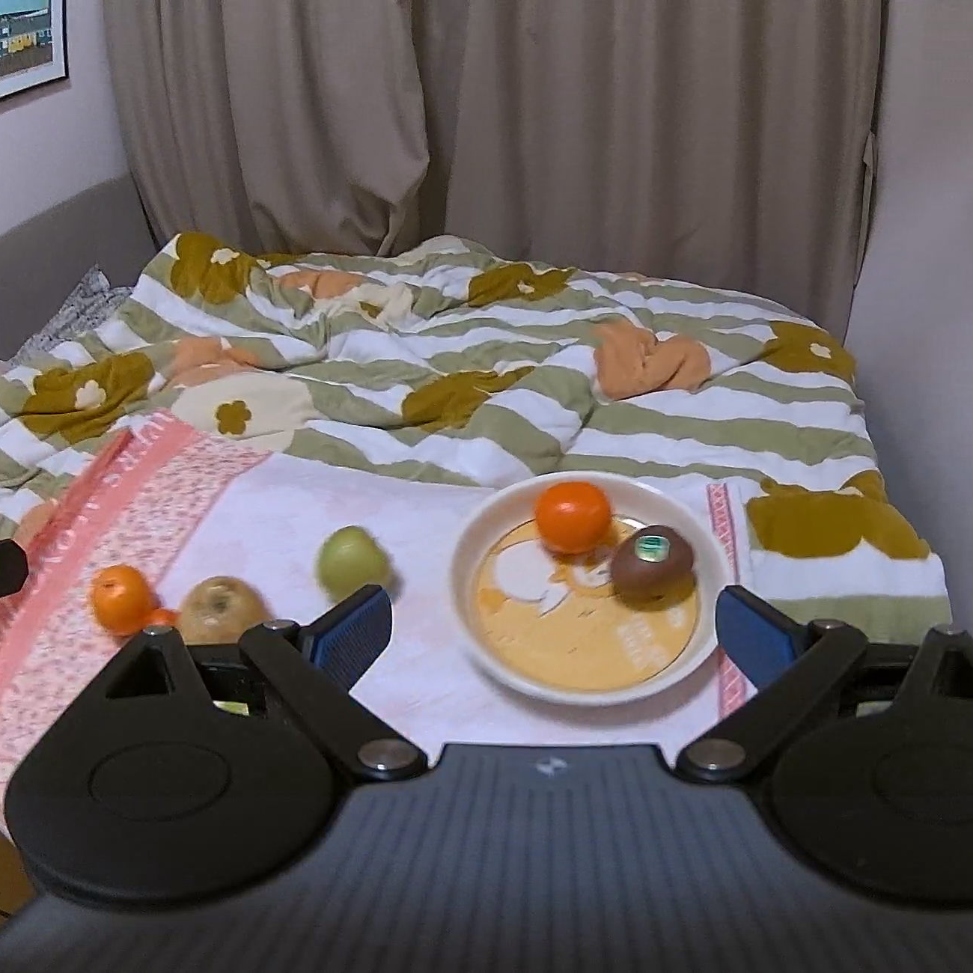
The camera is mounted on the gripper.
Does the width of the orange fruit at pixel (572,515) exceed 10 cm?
no
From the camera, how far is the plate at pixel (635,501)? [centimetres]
44.2 cm
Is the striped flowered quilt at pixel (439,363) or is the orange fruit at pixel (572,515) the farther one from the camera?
the striped flowered quilt
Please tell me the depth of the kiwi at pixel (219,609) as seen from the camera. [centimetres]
31.1 cm
